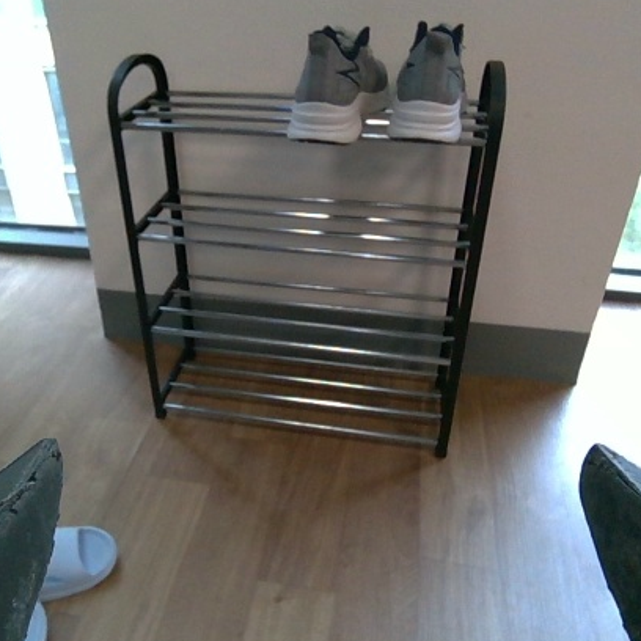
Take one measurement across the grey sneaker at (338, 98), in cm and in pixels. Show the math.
True size ≈ 12.2 cm
Edge pixels: (335, 141), (345, 33)
Size in the image = √((345 − 335)² + (141 − 33)²) = 108 px
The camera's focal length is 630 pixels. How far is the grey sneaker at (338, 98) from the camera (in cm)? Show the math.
Depth = focal length × true size / size in the image = 630 × 12.2 / 108 = 71.2 cm
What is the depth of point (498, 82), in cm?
72.3
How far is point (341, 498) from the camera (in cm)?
91.8
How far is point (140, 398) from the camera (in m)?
1.13
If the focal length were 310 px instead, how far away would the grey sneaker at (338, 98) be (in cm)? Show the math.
Depth = focal length × true size / size in the image = 310 × 12.2 / 108 = 35.0 cm
